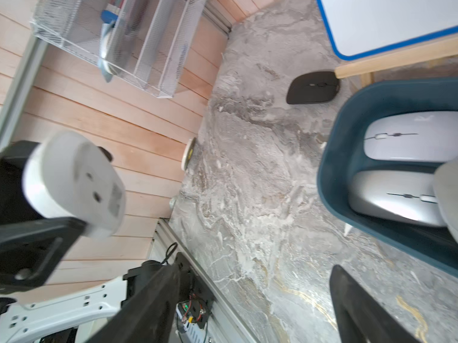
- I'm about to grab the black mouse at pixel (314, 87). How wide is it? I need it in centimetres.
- The width of the black mouse at pixel (314, 87) is 5.7 cm.
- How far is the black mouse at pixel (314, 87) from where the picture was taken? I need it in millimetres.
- The z-distance from the camera to the black mouse at pixel (314, 87) is 376 mm.
